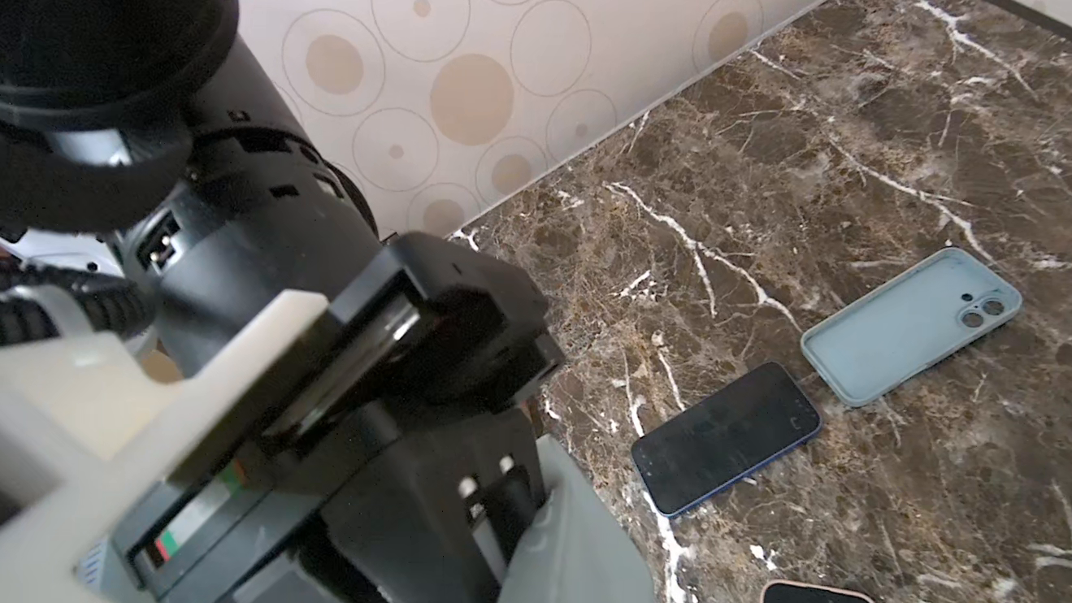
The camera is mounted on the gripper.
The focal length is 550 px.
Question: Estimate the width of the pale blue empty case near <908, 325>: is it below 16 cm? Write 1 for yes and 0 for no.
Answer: 1

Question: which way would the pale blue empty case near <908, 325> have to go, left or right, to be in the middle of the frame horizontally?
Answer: left

